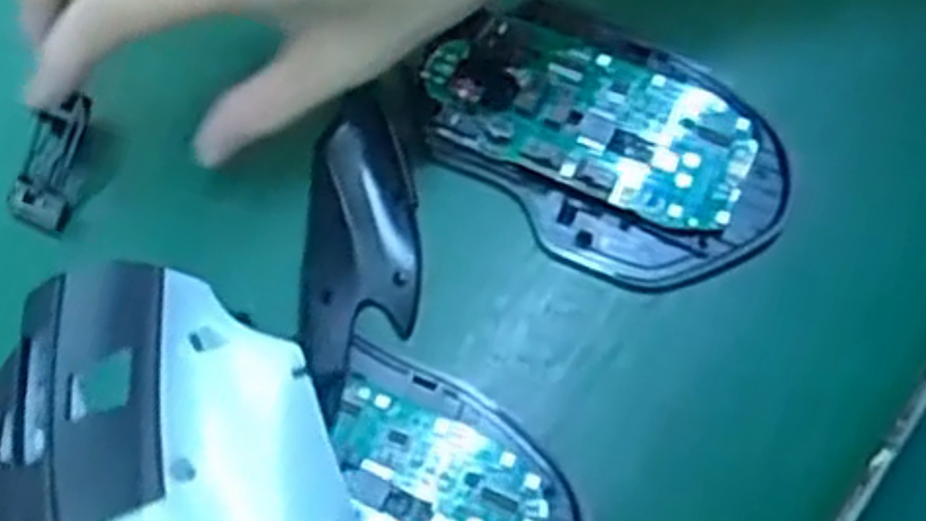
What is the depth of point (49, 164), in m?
0.359
